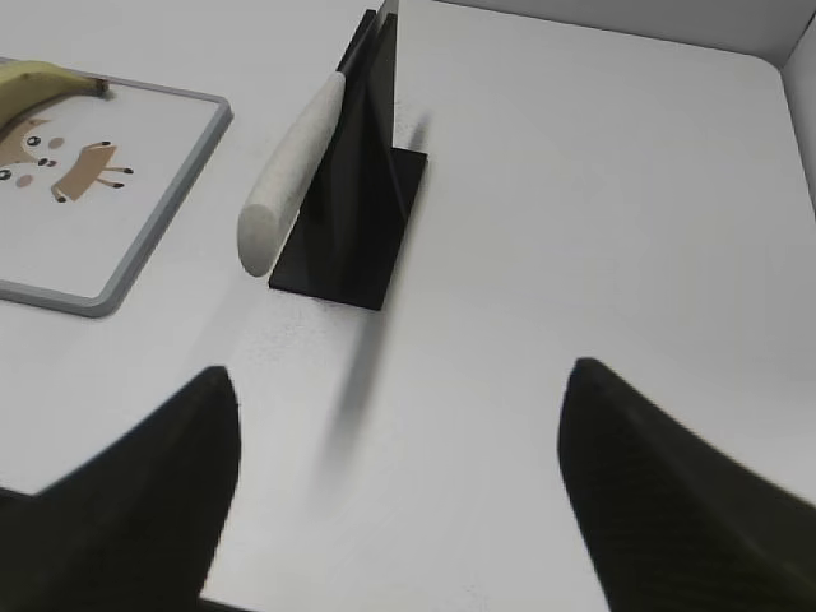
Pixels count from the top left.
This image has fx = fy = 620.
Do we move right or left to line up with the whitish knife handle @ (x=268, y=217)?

Left

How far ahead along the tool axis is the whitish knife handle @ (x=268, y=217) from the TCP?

6.2 in

